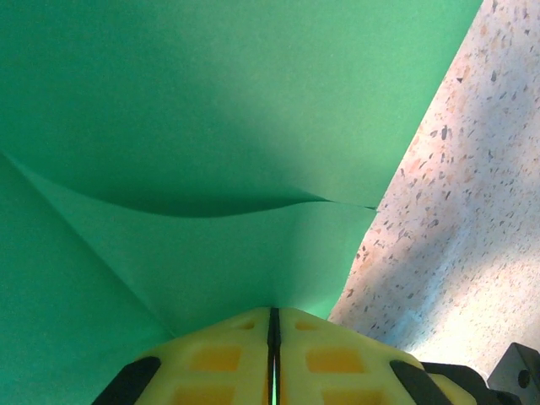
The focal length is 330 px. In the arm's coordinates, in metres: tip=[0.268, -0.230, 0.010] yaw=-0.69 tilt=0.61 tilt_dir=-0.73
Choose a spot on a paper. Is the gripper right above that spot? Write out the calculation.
Paper: pixel (212, 110)
Going straight down, the gripper lands at: (271, 319)
Offset right in the picture ≈ -0.013 m
Offset up in the picture ≈ 0.061 m
Picture right, in the arm's axes = (cos(yaw), sin(yaw)) = (cos(-0.69), sin(-0.69)) = (0.771, -0.637)
Picture up, in the arm's axes = (-sin(yaw), cos(yaw)) = (0.637, 0.771)
Move = offset right × picture right + offset up × picture up = -0.013 × (0.771, -0.637) + 0.061 × (0.637, 0.771) = (0.029, 0.055) m
New position = tip + move = (0.268, -0.230) + (0.029, 0.055) = (0.297, -0.175) m
Distance to move = √(0.029² + 0.055²) = 0.062 m
Lined up (within 0.02 m)? 0.062 ≥ 0.02, so no
